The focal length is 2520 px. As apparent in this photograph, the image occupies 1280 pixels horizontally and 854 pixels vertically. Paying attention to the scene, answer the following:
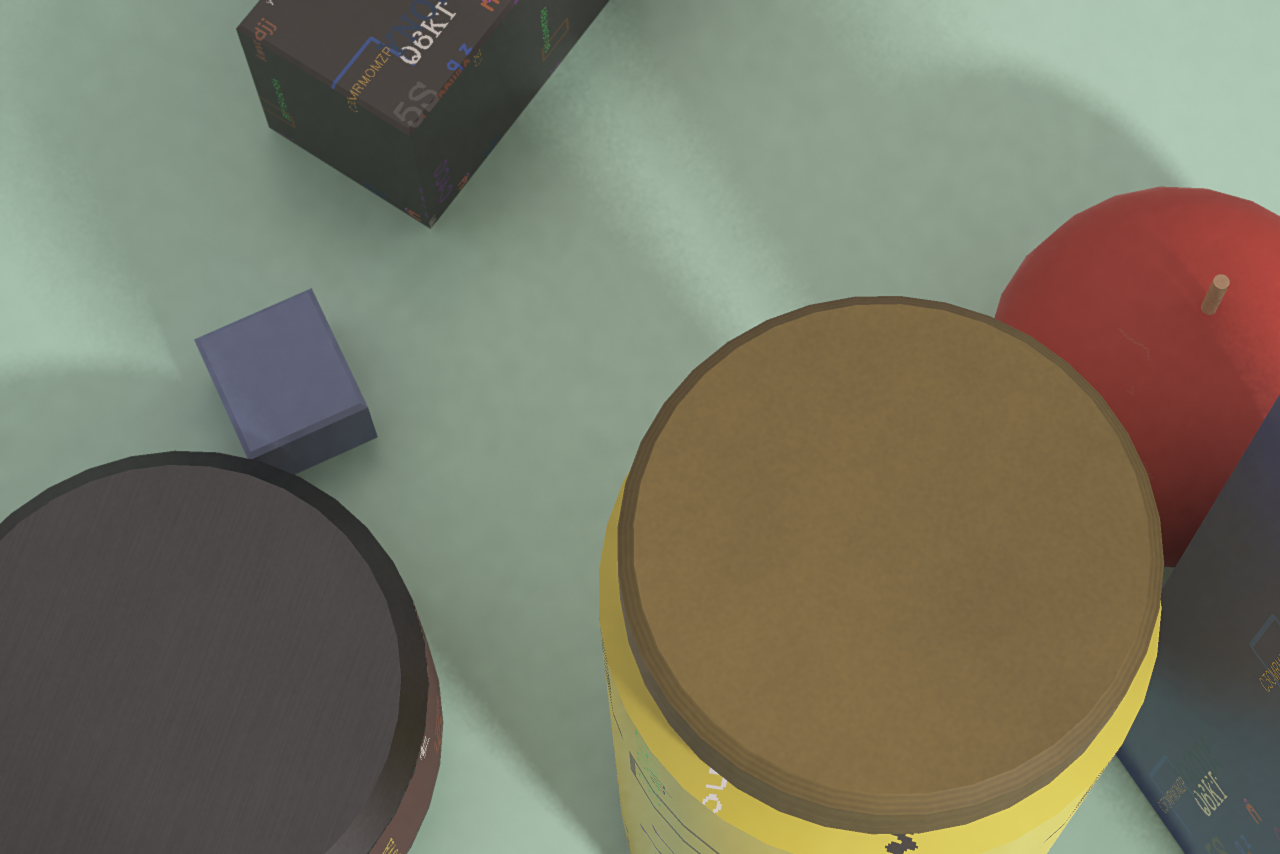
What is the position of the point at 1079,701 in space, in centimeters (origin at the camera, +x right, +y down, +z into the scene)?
(5.1, 3.2, 29.3)

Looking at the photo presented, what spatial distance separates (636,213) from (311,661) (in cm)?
11.5

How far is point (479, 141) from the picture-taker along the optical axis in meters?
0.470

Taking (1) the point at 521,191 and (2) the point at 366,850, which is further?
(1) the point at 521,191

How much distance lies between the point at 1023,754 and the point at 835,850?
2.9 cm

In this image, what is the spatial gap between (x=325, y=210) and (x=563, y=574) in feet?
0.280

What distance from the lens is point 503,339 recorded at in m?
0.466

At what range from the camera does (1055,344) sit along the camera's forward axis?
40.8 cm

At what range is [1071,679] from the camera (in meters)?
0.294

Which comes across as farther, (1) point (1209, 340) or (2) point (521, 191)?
(2) point (521, 191)

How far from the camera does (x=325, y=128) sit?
1.514ft

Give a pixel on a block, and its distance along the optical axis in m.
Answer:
(287, 385), 0.445 m

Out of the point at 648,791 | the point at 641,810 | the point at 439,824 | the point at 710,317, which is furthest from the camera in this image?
the point at 710,317

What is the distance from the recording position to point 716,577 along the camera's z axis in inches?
11.78

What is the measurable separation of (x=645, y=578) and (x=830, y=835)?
0.129 feet

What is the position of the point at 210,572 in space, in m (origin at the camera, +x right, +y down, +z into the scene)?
(-0.071, 0.024, 0.414)

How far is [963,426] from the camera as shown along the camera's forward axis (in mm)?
305

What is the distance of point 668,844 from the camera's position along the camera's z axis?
1.168ft
